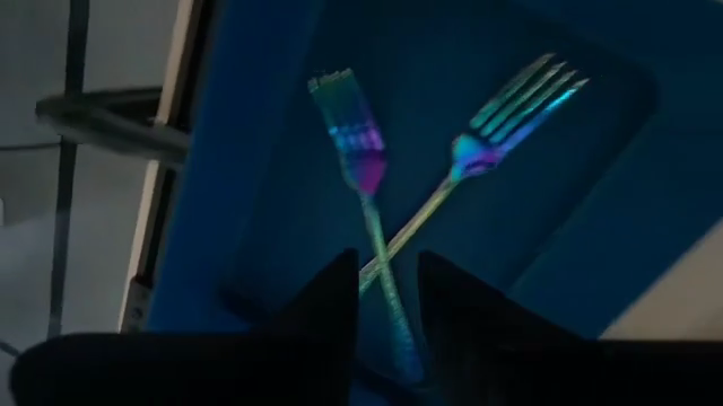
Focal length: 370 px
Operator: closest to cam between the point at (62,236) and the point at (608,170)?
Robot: The point at (608,170)
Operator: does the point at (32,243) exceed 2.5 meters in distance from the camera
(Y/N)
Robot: N
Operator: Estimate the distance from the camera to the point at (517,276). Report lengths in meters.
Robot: 0.208 meters
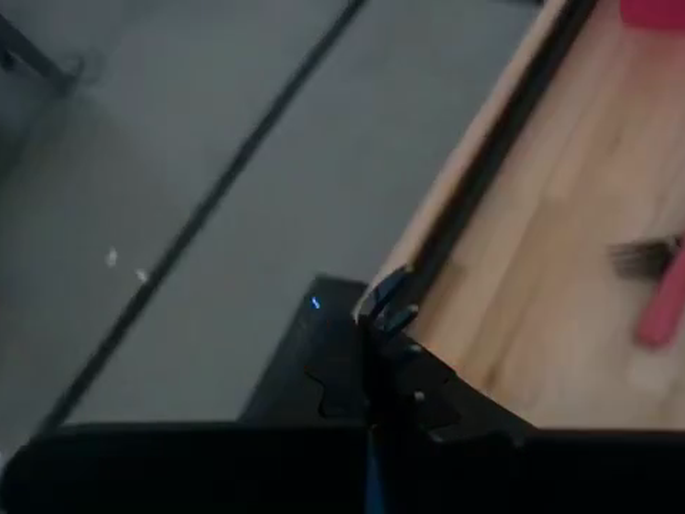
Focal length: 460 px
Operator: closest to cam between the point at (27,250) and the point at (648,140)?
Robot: The point at (648,140)
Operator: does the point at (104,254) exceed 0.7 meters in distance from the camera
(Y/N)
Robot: Y
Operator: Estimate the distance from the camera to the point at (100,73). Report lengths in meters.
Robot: 2.089 meters
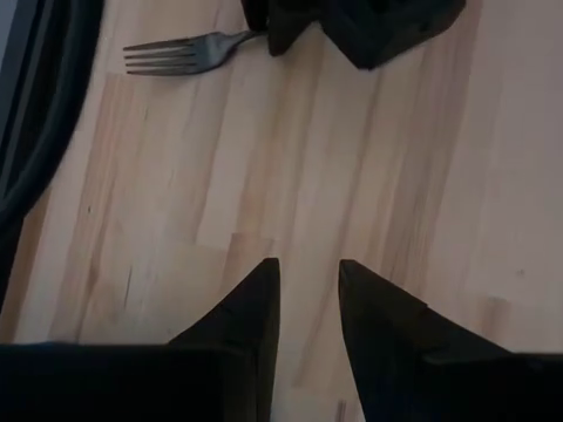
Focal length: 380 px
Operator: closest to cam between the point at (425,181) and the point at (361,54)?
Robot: The point at (361,54)
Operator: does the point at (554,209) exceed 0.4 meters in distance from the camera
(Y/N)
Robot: N
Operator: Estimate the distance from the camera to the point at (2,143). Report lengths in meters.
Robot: 0.261 meters
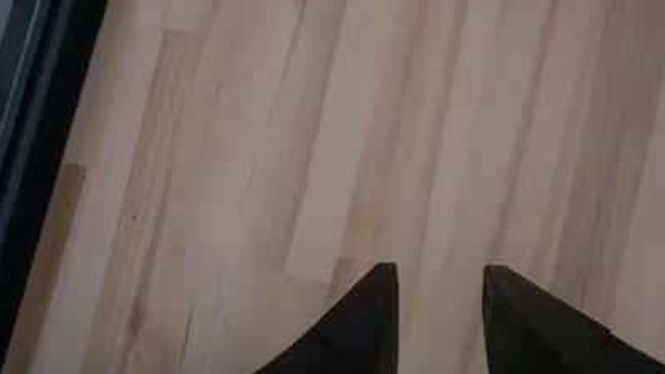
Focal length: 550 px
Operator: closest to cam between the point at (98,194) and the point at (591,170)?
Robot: The point at (591,170)
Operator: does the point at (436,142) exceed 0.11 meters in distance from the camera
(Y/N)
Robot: Y
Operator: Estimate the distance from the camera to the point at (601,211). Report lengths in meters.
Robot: 0.209 meters
